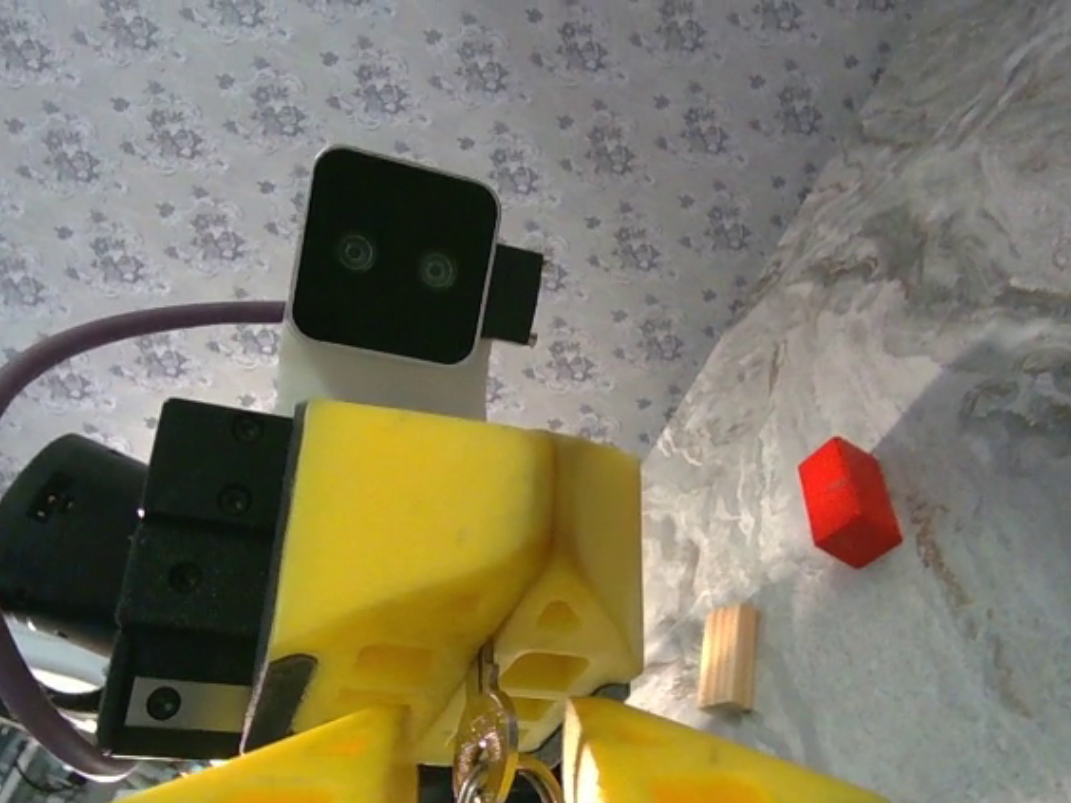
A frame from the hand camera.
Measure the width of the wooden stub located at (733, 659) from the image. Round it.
3 cm
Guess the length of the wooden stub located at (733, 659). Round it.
6 cm
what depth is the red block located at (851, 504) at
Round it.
36 cm
